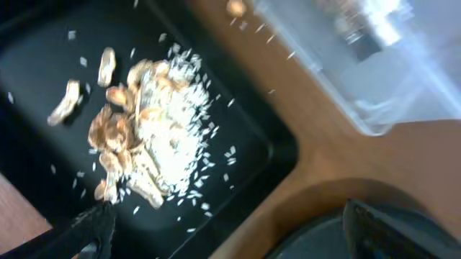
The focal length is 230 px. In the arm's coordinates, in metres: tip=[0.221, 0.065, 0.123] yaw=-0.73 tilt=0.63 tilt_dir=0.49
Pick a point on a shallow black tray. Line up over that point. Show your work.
Shallow black tray: pixel (40, 56)
Where the gripper would land: (195, 183)
Error right in the image ≈ -0.140 m
Error up in the image ≈ 0.110 m
Image right, in the arm's axes = (cos(yaw), sin(yaw)) = (cos(-0.73), sin(-0.73)) = (0.745, -0.667)
Image up, in the arm's axes = (-sin(yaw), cos(yaw)) = (0.667, 0.745)
Move = error right × image right + error up × image up = -0.140 × (0.745, -0.667) + 0.110 × (0.667, 0.745) = (-0.031, 0.175) m
New position = tip + move = (0.221, 0.065) + (-0.031, 0.175) = (0.190, 0.240) m
Length of the move = √((-0.031)² + 0.175²) = 0.178 m
Lined up to begin with (within 0.02 m)? 0.178 ≥ 0.02, so no
